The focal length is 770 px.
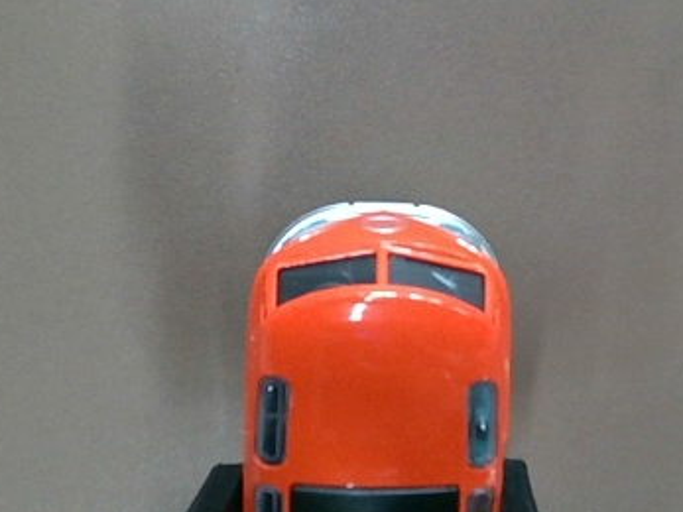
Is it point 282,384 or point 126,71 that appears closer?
point 282,384

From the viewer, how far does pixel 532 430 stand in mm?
172

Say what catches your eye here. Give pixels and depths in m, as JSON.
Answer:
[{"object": "bus", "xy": [376, 412], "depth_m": 0.122}]

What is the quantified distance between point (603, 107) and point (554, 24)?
0.070ft

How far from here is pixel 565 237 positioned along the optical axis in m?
0.167

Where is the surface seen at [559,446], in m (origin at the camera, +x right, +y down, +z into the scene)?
(0.050, 0.043, 0.172)

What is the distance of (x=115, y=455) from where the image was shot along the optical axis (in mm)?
175

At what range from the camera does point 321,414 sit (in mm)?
123

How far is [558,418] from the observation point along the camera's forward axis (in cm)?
17.2

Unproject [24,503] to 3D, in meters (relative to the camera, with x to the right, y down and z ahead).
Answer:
(-0.069, 0.054, 0.177)

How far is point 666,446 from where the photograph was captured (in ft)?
0.563

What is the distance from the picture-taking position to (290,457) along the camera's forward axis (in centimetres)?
12.4

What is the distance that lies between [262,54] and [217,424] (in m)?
0.082

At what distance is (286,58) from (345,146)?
23mm

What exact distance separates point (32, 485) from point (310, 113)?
0.102m

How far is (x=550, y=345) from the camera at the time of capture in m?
0.170

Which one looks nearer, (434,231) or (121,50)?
(434,231)
